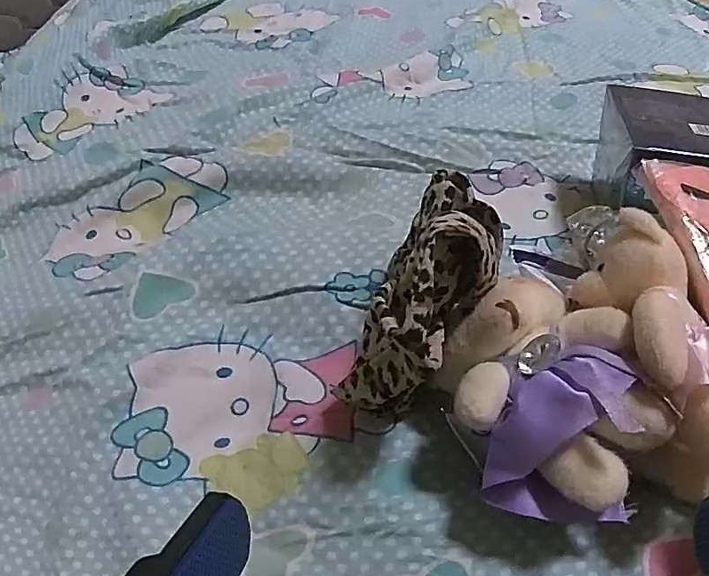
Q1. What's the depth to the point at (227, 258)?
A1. 26.2 cm from the camera.

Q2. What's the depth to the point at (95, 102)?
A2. 38.1 cm from the camera.

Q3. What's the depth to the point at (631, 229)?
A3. 17.7 cm from the camera.

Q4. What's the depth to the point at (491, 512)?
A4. 17.8 cm from the camera.

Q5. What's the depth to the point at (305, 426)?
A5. 21.3 cm from the camera.

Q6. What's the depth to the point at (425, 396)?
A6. 21.2 cm from the camera.

